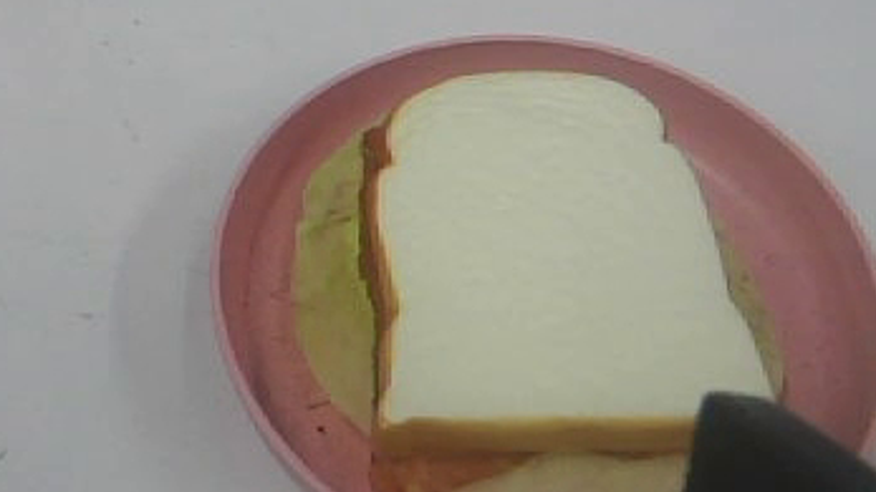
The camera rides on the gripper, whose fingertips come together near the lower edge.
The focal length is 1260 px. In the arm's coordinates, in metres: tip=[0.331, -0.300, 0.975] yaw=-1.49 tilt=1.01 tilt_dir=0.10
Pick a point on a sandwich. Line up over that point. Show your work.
Sandwich: at (556, 263)
Going straight down, the gripper lands: below the picture
Offset right in the picture ≈ 0.080 m
Offset up in the picture ≈ 0.153 m
Picture right, in the arm's axes = (cos(yaw), sin(yaw)) = (cos(-1.49), sin(-1.49)) = (0.081, -0.997)
Picture up, in the arm's axes = (-sin(yaw), cos(yaw)) = (0.997, 0.081)
Move = offset right × picture right + offset up × picture up = 0.080 × (0.081, -0.997) + 0.153 × (0.997, 0.081) = (0.159, -0.067) m
Goal = tip + move = (0.331, -0.300) + (0.159, -0.067) = (0.490, -0.367) m
Length of the move = √(0.159² + (-0.067)²) = 0.173 m
Lined up before the move (within 0.02 m)? 0.173 ≥ 0.02, so no
